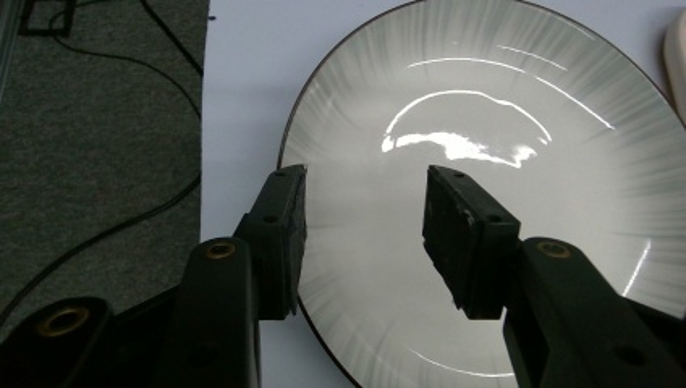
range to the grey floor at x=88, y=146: 77.1 cm
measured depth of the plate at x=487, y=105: 17.0 cm
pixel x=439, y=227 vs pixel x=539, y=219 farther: Pixel x=539, y=219
